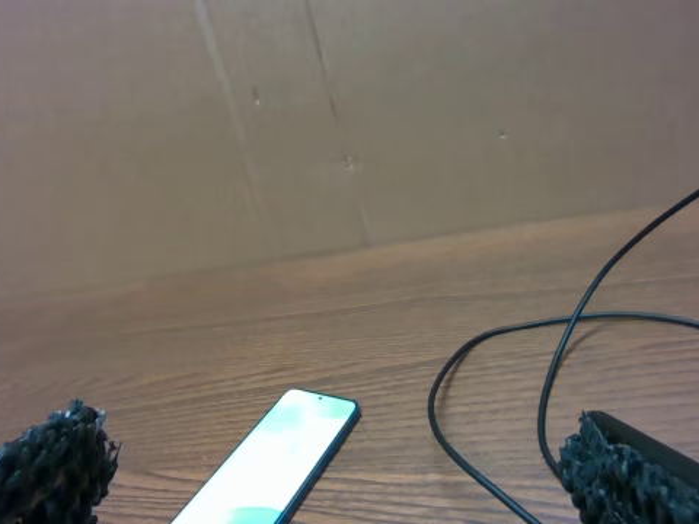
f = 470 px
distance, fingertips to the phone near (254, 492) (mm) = 261
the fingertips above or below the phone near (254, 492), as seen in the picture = above
